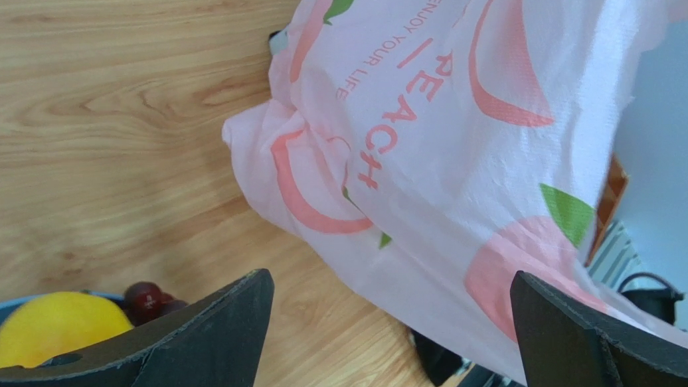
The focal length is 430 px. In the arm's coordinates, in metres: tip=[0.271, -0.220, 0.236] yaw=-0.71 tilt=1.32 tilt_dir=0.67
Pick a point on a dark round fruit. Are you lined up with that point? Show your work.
Dark round fruit: pixel (143, 293)
Going straight down, the gripper lands at: (212, 343)
Offset right in the image ~ -0.058 m
Offset up in the image ~ 0.017 m
Image right, in the arm's axes = (cos(yaw), sin(yaw)) = (cos(-0.71), sin(-0.71)) = (0.758, -0.652)
Image up, in the arm's axes = (-sin(yaw), cos(yaw)) = (0.652, 0.758)
Move = offset right * image right + offset up * image up = -0.058 * (0.758, -0.652) + 0.017 * (0.652, 0.758) = (-0.033, 0.051) m
New position = tip + move = (0.271, -0.220) + (-0.033, 0.051) = (0.238, -0.169) m
Distance to move = sqrt((-0.033)**2 + 0.051**2) = 0.061 m
Lined up (within 0.02 m)? 0.061 >= 0.02, so no
